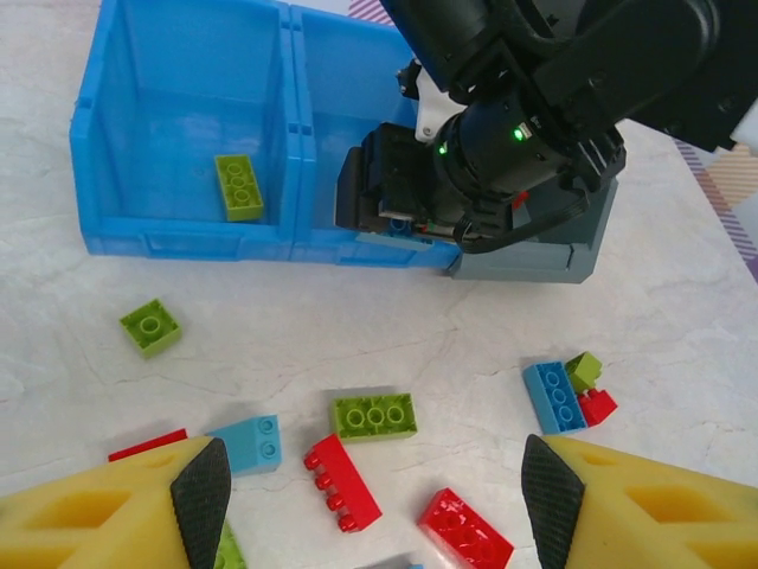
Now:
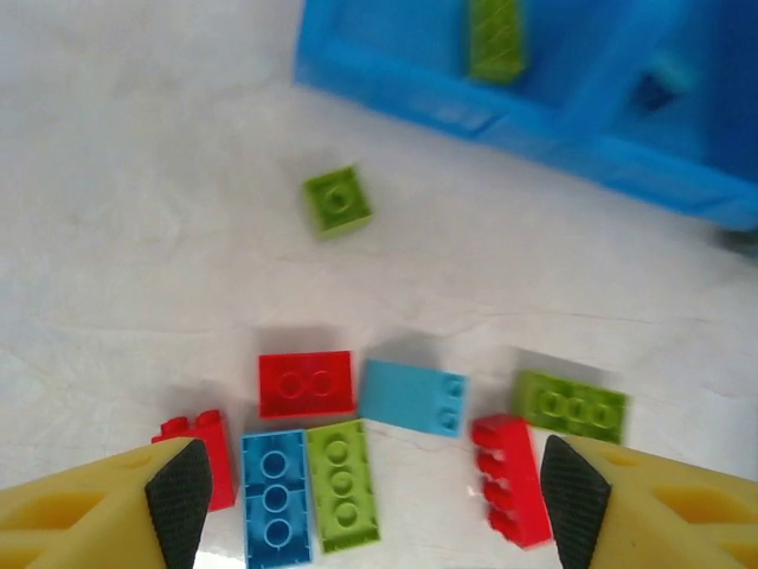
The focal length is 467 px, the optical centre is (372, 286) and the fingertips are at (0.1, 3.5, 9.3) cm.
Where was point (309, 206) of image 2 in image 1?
[130, 337]
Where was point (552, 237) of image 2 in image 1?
[327, 307]
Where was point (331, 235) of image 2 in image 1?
[152, 351]
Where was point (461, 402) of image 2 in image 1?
[276, 434]
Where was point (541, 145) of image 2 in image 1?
[280, 248]
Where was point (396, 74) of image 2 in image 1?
[160, 230]
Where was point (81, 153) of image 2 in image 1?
out of view
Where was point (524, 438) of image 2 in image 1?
[339, 448]
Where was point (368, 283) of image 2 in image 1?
[194, 379]
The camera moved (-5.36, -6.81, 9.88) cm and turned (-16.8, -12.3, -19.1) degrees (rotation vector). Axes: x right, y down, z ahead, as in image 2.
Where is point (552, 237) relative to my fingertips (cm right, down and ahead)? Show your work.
In image 1: (327, 307)
Lens distortion: small
Without the rotation = (327, 307) rotated by (16.8, 12.3, 19.1) degrees = (446, 170)
Parallax in x = 446 - 552 = -106 px
Pixels from centre = 446 - 372 = 74 px
Depth = (focal length × move right - pixels from centre × move ahead) / parallax = (467 × (-5.36) - 74 × 9.88) / (-106) = (-2503.12 - 731.12) / (-106) = -3234.24 / (-106) = 30.5 cm
Right of the camera = (x - centre x) × depth / focal length = (552 - 372) × 30.5 / 467 = 11.8 cm
Down from the camera = (y - centre y) × depth / focal length = (237 - 286) × 30.5 / 467 = -3.2 cm
From the fingertips = (right, down, depth) - fingertips = (11.8, -3.2, 30.5) - (0.1, 3.5, 9.3) = (11.7, -6.7, 21.2) cm
Would the fingertips close on that exact spot? no
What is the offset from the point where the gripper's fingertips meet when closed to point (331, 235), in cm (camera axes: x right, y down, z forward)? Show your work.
In image 1: (152, 351)
Lens distortion: small
Without the rotation = (152, 351) rotated by (16.8, 12.3, 19.1) degrees = (274, 159)
Parallax in y = 159 - 235 = -76 px
Pixels from centre = 159 - 286 = -127 px
Depth = (focal length × move down - pixels from centre × move ahead) / parallax = (467 × (-6.81) - (-127) × 9.88) / (-76) = (-3180.27 - (-1254.76)) / (-76) = -1925.51 / (-76) = 25.3 cm
Right of the camera = (x - centre x) × depth / focal length = (331 - 372) × 25.3 / 467 = -2.2 cm
Down from the camera = (y - centre y) × depth / focal length = (235 - 286) × 25.3 / 467 = -2.8 cm
From the fingertips = (right, down, depth) - fingertips = (-2.2, -2.8, 25.3) - (0.1, 3.5, 9.3) = (-2.3, -6.3, 16.0) cm
Would the fingertips close on that exact spot? no
